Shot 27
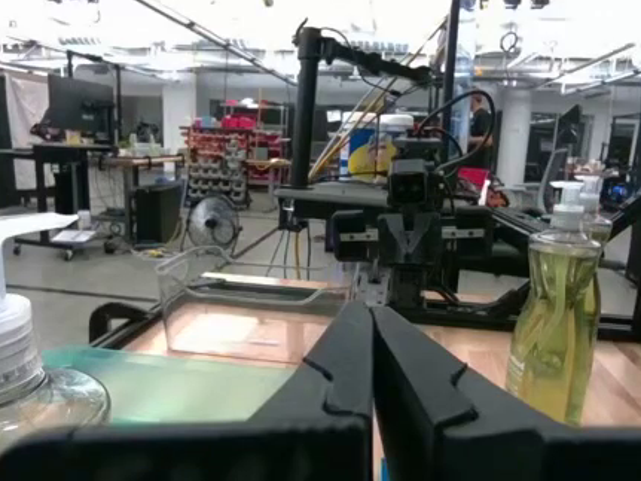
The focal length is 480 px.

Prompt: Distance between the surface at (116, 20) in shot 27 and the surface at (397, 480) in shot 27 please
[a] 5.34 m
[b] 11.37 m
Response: a

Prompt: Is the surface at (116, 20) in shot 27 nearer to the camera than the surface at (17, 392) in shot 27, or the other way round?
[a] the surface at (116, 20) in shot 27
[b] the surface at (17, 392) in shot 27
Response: b

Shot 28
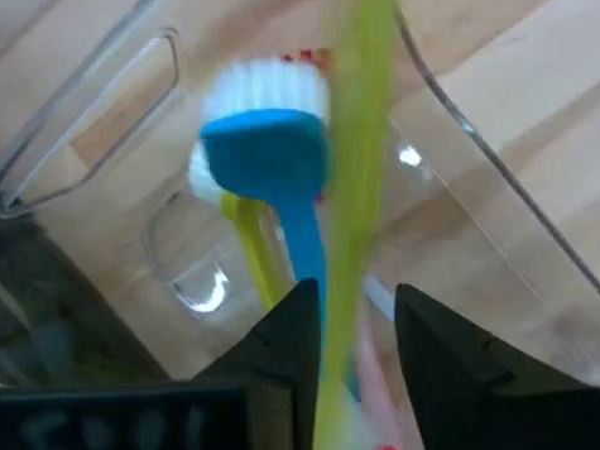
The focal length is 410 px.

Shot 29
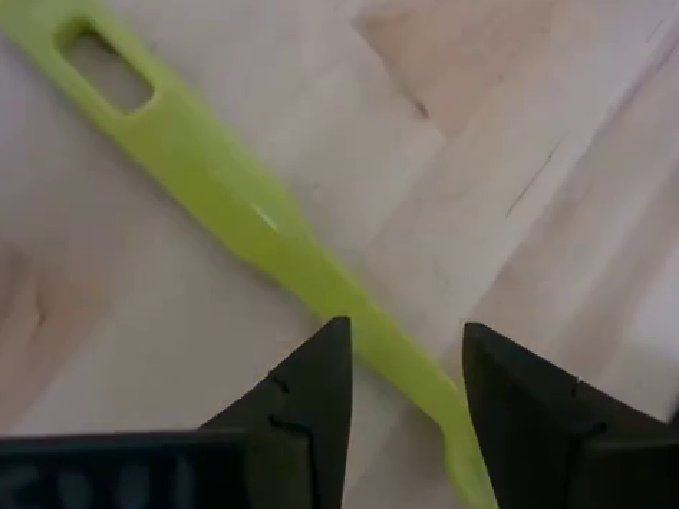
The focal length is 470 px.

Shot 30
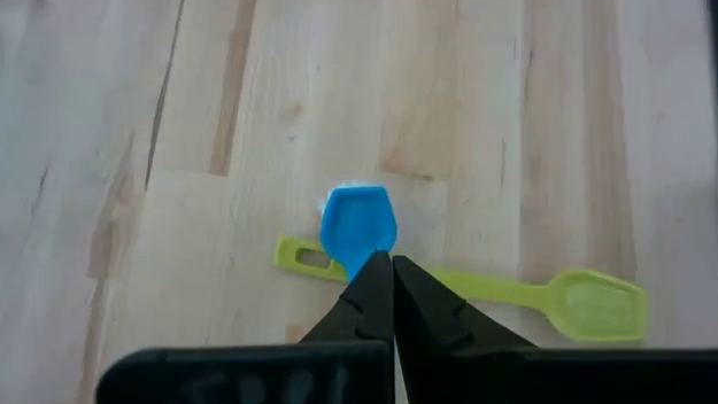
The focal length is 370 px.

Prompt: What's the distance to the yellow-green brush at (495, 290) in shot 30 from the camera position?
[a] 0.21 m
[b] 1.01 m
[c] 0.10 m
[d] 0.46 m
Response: a

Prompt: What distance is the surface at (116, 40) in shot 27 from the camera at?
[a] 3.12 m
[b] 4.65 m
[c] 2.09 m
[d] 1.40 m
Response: b

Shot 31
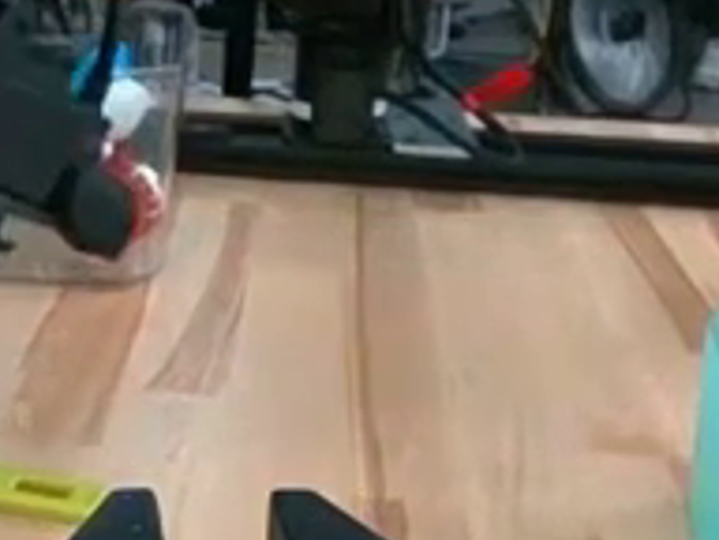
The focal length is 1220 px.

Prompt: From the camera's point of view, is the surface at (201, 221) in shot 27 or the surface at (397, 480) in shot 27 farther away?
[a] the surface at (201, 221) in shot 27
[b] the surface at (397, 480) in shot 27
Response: a

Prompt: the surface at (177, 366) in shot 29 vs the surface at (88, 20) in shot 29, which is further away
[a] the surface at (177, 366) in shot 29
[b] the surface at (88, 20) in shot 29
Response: a

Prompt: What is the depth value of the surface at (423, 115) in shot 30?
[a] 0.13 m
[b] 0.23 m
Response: b

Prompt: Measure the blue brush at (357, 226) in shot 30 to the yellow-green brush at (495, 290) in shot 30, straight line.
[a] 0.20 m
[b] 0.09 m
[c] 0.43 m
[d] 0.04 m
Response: b

